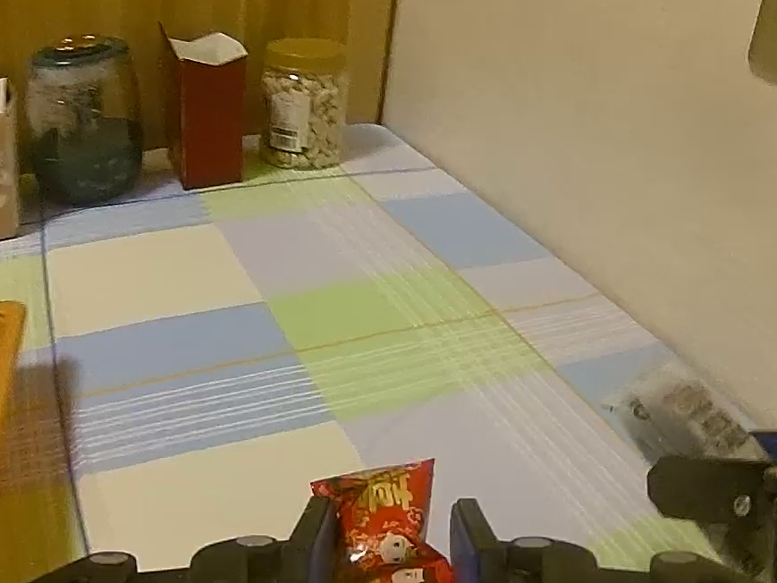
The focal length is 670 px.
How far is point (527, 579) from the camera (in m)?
0.100
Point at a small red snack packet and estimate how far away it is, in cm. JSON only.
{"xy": [392, 577], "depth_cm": 14.1}
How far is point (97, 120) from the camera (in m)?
0.592
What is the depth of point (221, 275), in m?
0.558
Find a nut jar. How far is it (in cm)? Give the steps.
Location: (307, 80)
Edge pixels: (265, 102), (346, 103)
Apparent size = sqrt((346 - 265)**2 + (103 - 102)**2) = 81 px
Real size ~ 9.1 cm
Depth = focal length * real size / apparent size = 670 * 9.1 / 81 = 75.3 cm
